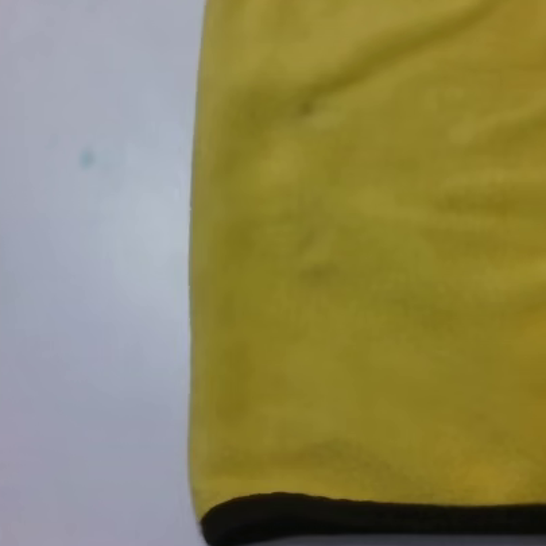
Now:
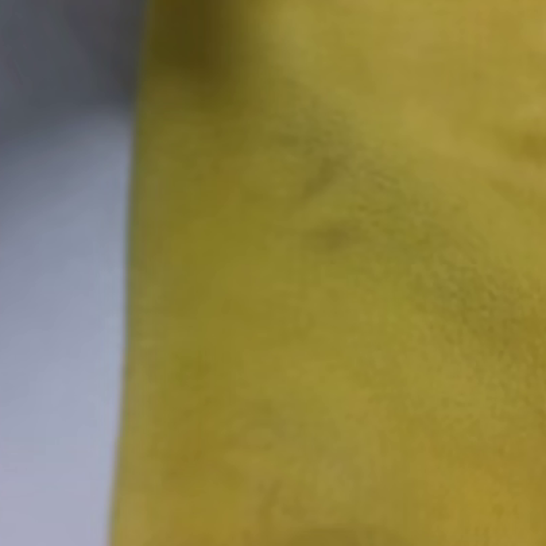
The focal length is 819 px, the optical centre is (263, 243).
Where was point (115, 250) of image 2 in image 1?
[177, 285]
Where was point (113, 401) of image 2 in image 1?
[182, 370]
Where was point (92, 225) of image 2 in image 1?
[162, 273]
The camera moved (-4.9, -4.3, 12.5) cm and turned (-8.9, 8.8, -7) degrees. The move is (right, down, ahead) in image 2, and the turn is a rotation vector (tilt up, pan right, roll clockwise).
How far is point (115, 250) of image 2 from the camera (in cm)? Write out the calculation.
Match in image 1: (177, 285)
Lens distortion: small
Corrected for the turn = (177, 285) rotated by (8.9, -8.8, 7) degrees = (49, 138)
Disparity in y = 138 - 250 = -112 px
Pixels from centre = 138 - 243 = -105 px
Depth = (focal length × move down - pixels from centre × move ahead) / disparity = (819 × (-4.3) - (-105) × 12.5) / (-112) = (-3521.7 - (-1312.5)) / (-112) = -2209.2 / (-112) = 19.7 cm
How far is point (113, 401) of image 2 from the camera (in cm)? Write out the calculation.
Match in image 1: (182, 370)
Lens distortion: small
Corrected for the turn = (182, 370) rotated by (8.9, -8.8, 7) degrees = (46, 225)
Disparity in y = 225 - 401 = -176 px
Pixels from centre = 225 - 243 = -18 px
Depth = (focal length × move down - pixels from centre × move ahead) / disparity = (819 × (-4.3) - (-18) × 12.5) / (-176) = (-3521.7 - (-225)) / (-176) = -3296.7 / (-176) = 18.7 cm
